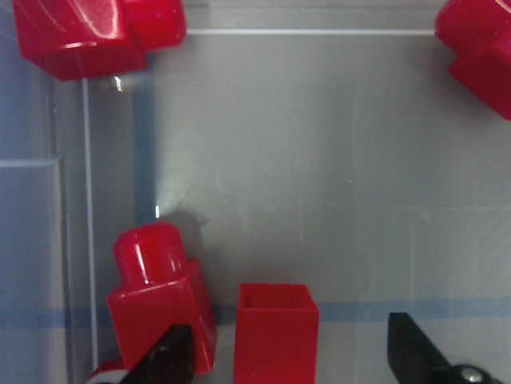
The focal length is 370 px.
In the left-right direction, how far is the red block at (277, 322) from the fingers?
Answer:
The TCP must translate sideways to align with the red block at (277, 322), by 0.5 cm to the left.
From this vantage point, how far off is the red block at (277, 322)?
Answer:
The red block at (277, 322) is at a depth of 13.7 cm.
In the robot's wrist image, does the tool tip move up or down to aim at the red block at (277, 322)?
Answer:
To aim directly at the red block at (277, 322), the end effector must shift, in its own camera frame, up.
